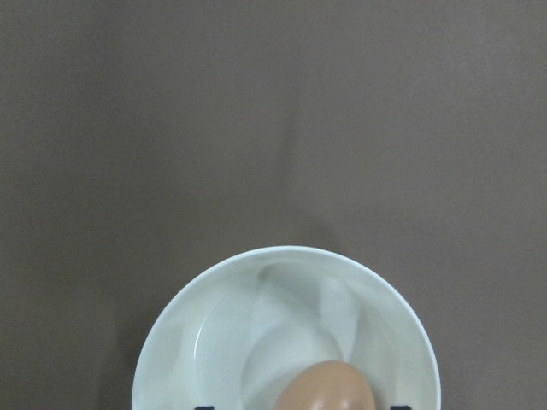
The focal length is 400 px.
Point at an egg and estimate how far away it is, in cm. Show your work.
Location: (331, 384)
Endpoints: (288, 385), (369, 385)
Apparent size = 369 - 288 = 81 px
Physical size ≈ 3.8 cm
Distance = focal length * physical size / apparent size = 400 * 3.8 / 81 = 18.8 cm
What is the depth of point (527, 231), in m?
0.202
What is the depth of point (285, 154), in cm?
19.6
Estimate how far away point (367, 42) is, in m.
0.199
